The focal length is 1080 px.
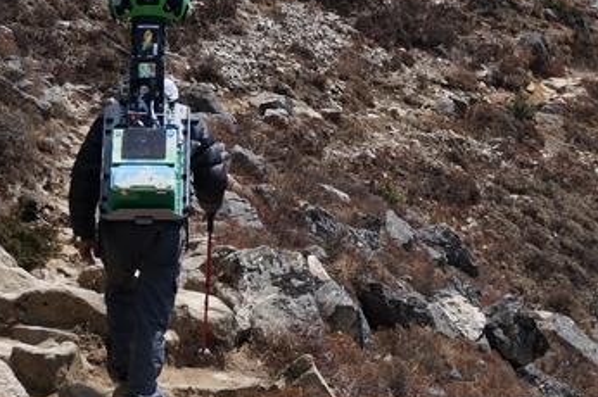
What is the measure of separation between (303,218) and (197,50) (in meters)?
8.03

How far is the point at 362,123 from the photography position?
66.7ft

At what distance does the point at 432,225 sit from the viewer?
1670 centimetres

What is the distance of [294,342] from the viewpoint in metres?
8.35

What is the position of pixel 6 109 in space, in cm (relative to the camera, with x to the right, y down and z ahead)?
(-330, -101, 1243)

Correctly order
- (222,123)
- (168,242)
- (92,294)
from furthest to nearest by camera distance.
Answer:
1. (222,123)
2. (92,294)
3. (168,242)

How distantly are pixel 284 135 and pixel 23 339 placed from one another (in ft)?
35.8

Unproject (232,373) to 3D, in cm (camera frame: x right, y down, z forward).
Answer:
(-47, 124, 777)

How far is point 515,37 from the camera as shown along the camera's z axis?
2691 cm

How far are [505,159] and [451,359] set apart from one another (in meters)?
11.2

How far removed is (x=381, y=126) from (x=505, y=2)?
375 inches

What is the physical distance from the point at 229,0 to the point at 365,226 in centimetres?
914

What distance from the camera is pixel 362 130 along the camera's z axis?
787 inches

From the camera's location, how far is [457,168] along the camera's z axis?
792 inches

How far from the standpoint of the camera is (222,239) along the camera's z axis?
10354mm

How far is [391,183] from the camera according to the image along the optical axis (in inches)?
713

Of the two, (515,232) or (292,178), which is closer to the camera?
(292,178)

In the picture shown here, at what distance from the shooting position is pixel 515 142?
22.3 meters

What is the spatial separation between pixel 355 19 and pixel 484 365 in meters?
14.2

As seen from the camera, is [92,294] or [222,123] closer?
[92,294]

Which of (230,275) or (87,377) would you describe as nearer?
(87,377)

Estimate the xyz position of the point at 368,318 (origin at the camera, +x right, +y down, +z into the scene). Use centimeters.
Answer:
(71, 121, 1095)

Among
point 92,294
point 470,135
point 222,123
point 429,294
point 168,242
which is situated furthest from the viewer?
point 470,135
